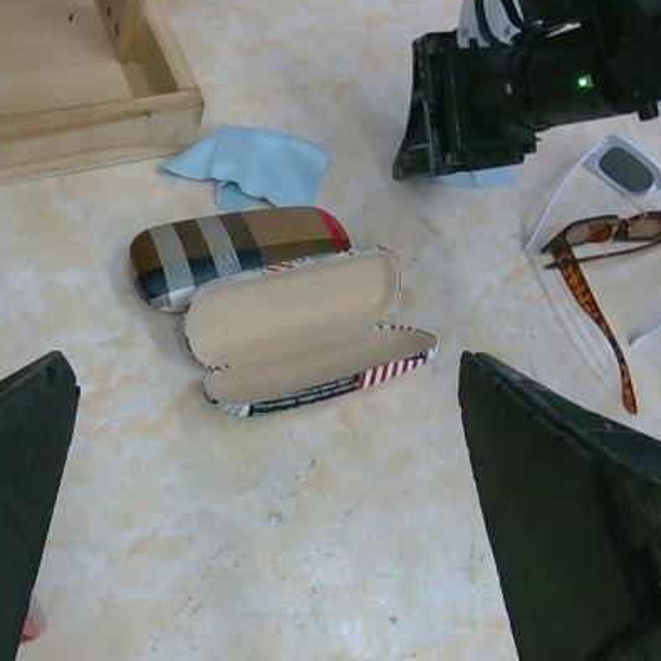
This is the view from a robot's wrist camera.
Q1. How wide must the gripper open to fit around the flag-print case seen at 294,334 in cm? Write numbers in words.
A1. Nine centimetres

Q2. Compare the plaid case seen at 182,255 with the light-blue cloth seen at 252,163: which one is closer to the camera?
A2. The plaid case

Q3. Please report the distance between the lens and the flag-print case seen at 294,334. Use cm. Write numbers in words.
A3. Forty-five centimetres

